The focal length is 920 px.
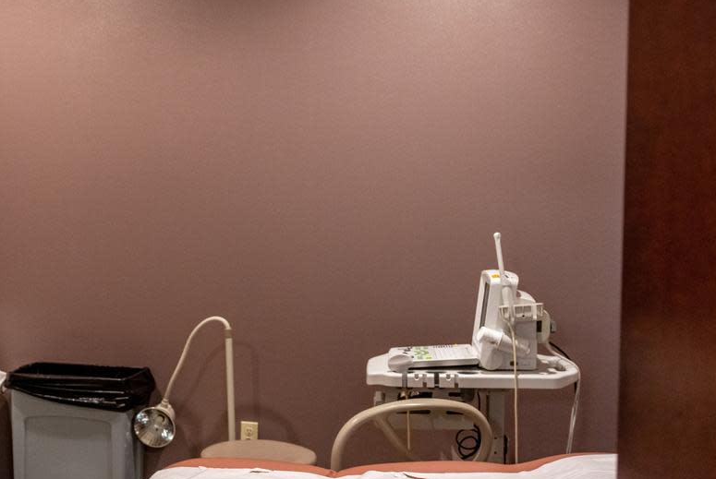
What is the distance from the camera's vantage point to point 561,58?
10.8 feet

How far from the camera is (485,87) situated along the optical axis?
3325mm

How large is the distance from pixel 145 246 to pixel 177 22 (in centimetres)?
86

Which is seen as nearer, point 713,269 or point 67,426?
point 713,269

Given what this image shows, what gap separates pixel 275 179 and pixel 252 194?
4.1 inches

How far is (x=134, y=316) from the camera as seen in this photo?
3508 millimetres

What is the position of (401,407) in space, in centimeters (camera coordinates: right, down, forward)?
(12, 46, 255)

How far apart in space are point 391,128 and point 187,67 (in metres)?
0.80

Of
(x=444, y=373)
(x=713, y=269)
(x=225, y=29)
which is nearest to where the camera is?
(x=713, y=269)

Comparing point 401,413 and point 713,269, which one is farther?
point 401,413

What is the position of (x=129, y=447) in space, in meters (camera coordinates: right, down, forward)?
(-0.82, 0.74, 3.29)

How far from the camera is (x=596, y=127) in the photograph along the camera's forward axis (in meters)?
3.29

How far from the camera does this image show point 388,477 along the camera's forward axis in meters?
2.21

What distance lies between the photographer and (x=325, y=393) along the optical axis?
3.46 metres

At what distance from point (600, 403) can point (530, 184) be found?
82 cm

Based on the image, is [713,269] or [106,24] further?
[106,24]

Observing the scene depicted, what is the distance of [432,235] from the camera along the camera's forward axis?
3.38 m

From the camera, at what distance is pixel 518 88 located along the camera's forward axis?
3315 millimetres

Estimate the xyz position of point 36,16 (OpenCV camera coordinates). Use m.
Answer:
(-1.23, -0.86, 3.47)

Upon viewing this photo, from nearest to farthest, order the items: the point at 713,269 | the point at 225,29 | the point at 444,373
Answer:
the point at 713,269 < the point at 444,373 < the point at 225,29

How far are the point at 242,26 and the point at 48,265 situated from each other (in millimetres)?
1186

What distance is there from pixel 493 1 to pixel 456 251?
906 millimetres

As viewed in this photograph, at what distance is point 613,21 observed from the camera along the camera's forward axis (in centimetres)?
328
